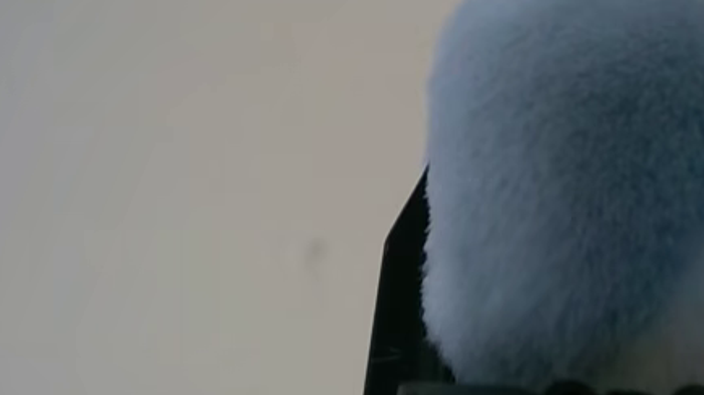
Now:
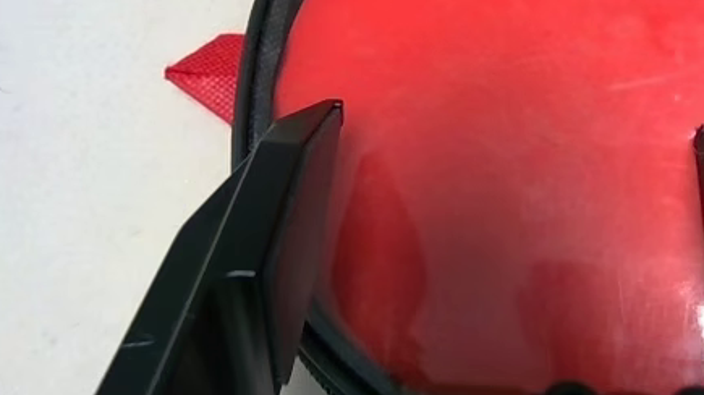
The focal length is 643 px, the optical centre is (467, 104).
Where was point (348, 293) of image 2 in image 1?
out of view
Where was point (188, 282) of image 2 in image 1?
on the gripper
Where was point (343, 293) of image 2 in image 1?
out of view
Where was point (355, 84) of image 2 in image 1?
out of view
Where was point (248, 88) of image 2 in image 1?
out of view
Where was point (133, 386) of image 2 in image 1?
on the gripper
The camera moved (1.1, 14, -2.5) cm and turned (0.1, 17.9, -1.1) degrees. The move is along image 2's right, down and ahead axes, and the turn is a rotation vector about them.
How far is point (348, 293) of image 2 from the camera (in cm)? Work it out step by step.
In image 1: out of view, so can't triangulate
Depth by eye ≈ 12.9 cm
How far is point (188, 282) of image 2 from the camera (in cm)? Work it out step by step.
In image 1: it moves with the camera, so can't triangulate
Depth by eye ≈ 7.7 cm
